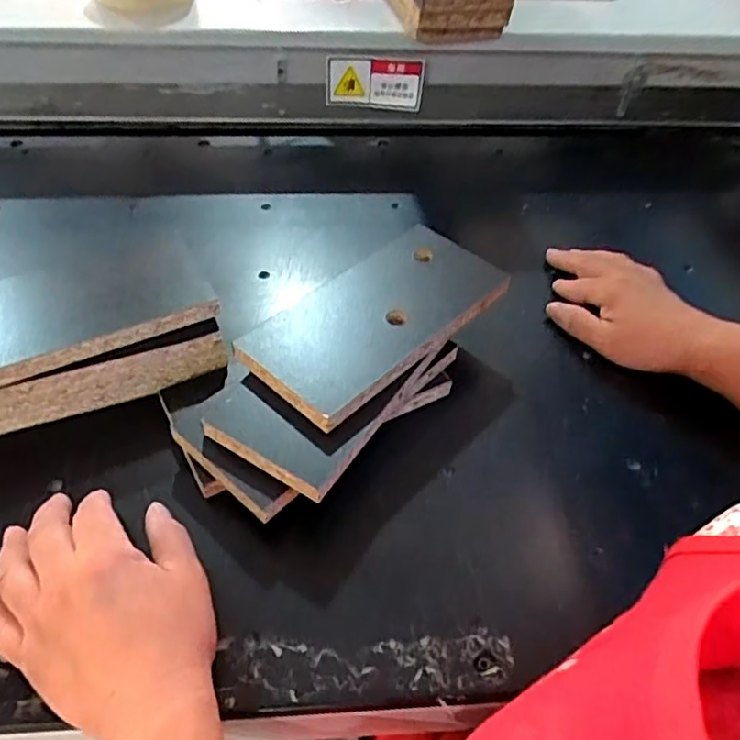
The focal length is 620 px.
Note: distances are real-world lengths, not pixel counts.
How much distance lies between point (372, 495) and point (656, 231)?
46.2cm

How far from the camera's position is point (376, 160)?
0.73m

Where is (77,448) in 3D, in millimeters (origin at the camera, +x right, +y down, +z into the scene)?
(-197, 53, 410)

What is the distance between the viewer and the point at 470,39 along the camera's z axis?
687 mm

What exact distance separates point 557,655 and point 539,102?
2.099ft

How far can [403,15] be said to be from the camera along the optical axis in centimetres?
66.4

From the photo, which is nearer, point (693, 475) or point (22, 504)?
point (22, 504)

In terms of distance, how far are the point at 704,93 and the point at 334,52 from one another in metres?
0.47

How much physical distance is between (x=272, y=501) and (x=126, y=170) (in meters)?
0.51

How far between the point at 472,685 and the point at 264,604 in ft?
0.40

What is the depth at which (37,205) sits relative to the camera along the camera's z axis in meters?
0.59

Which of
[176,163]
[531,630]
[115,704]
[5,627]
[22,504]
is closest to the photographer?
[115,704]

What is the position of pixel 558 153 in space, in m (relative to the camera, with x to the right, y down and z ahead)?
(0.236, -0.270, 0.794)

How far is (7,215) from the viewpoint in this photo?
1.907 feet

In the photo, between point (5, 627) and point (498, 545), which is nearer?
point (5, 627)

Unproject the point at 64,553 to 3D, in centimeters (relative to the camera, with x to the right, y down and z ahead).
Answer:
(-15.8, 9.5, 31.3)

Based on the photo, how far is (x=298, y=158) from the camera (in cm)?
71.6

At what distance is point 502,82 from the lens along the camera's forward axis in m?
0.73

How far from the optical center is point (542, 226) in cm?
67.2

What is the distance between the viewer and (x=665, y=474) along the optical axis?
1.409ft

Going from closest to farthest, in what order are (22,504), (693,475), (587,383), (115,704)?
(115,704) < (22,504) < (693,475) < (587,383)

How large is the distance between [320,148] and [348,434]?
1.480ft

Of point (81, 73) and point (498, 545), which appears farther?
point (81, 73)
